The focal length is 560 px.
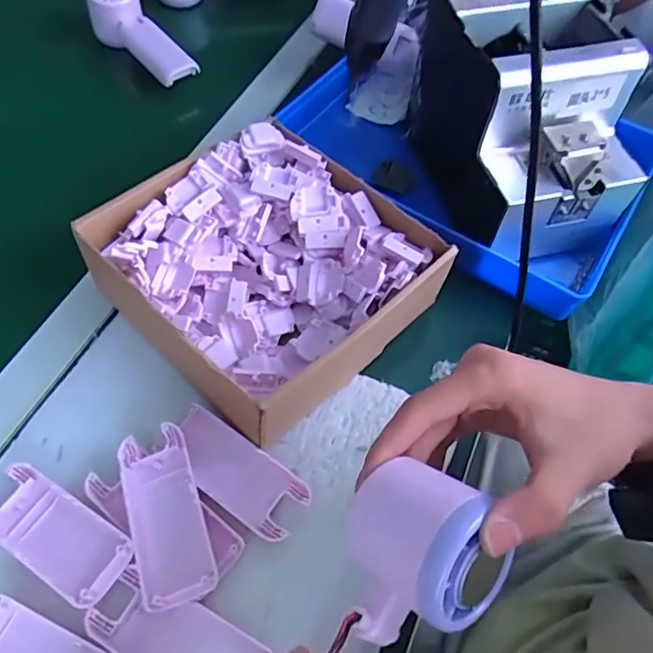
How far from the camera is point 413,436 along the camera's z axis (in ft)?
0.86

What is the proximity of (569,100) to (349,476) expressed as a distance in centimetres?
31.8

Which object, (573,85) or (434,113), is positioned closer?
(573,85)

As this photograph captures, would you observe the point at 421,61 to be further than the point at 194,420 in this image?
Yes

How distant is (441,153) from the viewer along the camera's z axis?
49.5 cm

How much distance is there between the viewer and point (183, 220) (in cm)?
42.3

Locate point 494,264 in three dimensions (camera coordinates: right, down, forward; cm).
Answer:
(13.7, -5.0, 45.8)

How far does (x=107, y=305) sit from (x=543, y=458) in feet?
1.15

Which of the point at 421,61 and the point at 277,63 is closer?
the point at 421,61

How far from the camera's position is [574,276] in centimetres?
49.0

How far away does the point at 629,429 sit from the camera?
0.903 ft

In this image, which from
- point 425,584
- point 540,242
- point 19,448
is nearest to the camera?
point 425,584

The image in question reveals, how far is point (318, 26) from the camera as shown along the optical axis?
56.6 centimetres

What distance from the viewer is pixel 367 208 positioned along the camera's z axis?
44.3cm

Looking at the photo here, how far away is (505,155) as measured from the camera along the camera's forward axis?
17.39 inches

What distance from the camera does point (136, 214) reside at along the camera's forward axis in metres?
0.41

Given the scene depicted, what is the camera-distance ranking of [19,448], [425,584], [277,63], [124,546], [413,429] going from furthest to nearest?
[277,63] → [19,448] → [124,546] → [413,429] → [425,584]

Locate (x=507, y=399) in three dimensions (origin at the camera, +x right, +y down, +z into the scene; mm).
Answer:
(84, 34, 261)

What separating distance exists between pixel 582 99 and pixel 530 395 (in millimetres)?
276

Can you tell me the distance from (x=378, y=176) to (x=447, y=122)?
8.1 centimetres

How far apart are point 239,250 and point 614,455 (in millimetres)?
299

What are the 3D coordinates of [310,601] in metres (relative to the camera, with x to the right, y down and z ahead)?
(-0.010, 0.167, 0.343)

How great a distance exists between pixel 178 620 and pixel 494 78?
0.41 m
